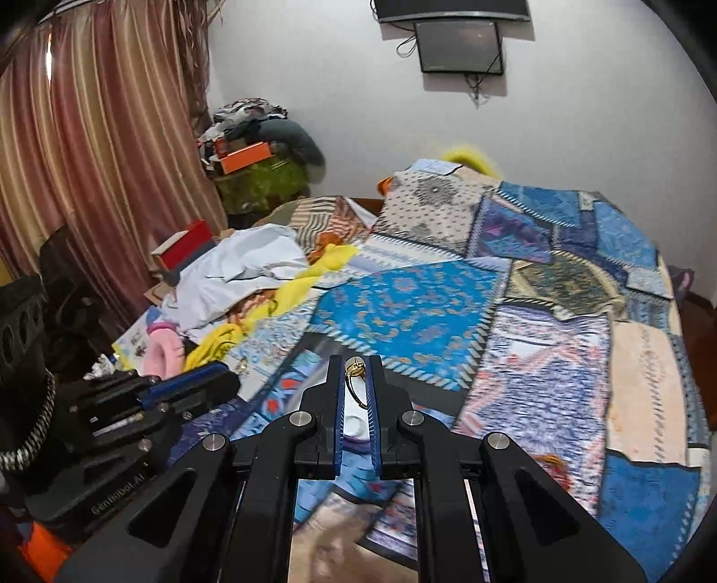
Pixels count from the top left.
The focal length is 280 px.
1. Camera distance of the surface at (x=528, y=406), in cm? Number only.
18.9
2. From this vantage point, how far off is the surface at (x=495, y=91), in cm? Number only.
89.8
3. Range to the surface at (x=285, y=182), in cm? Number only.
156.1
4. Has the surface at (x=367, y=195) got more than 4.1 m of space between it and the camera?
Nope
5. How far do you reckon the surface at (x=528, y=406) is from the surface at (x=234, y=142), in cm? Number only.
167.3
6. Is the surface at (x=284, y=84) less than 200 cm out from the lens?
Yep
